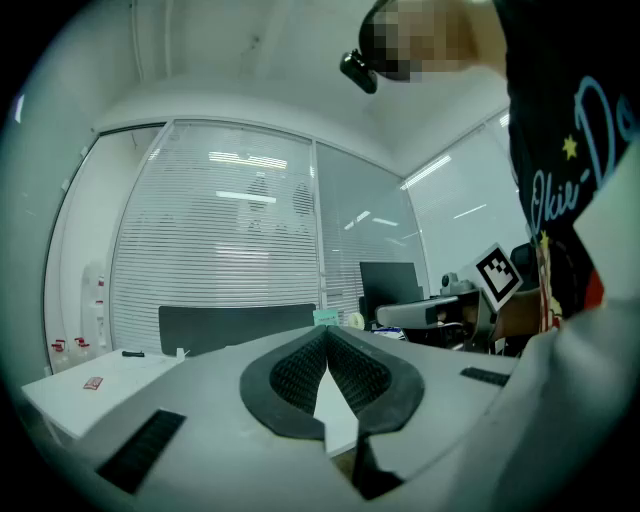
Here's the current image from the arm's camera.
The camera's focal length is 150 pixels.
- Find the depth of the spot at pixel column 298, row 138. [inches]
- I'd say 43.3 inches.
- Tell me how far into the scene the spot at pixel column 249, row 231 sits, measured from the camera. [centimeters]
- The camera is 80.1 centimeters from the spot at pixel column 249, row 231.
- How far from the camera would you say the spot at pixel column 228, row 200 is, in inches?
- Estimated at 30.9 inches.
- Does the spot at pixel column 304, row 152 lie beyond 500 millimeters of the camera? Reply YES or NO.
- YES.
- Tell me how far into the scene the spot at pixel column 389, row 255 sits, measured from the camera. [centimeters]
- Around 121.3 centimeters.
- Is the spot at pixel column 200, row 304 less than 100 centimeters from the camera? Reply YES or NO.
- YES.
